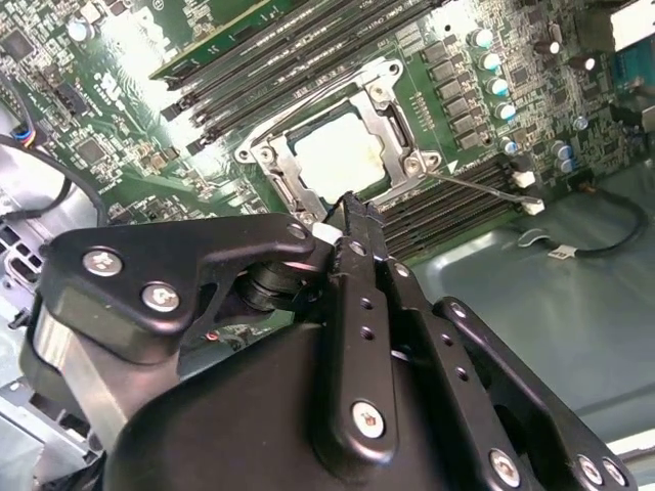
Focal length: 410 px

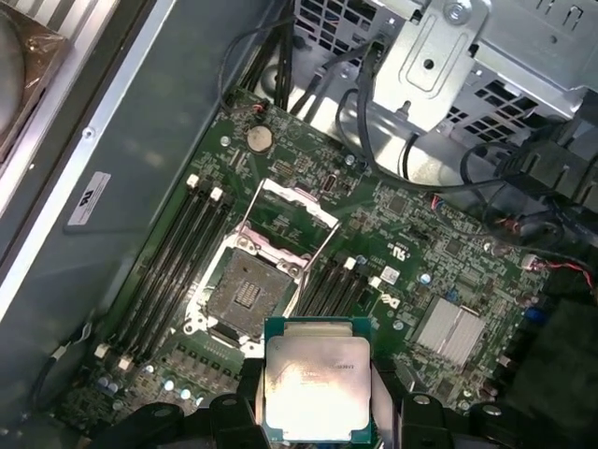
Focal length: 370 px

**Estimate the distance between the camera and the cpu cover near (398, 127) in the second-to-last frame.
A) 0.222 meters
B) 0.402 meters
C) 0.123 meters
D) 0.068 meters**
A

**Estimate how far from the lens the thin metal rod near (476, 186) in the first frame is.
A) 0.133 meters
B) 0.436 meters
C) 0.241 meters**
C

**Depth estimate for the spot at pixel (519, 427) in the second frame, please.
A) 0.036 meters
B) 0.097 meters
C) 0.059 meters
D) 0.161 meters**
B

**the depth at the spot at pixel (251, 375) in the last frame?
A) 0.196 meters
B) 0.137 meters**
B

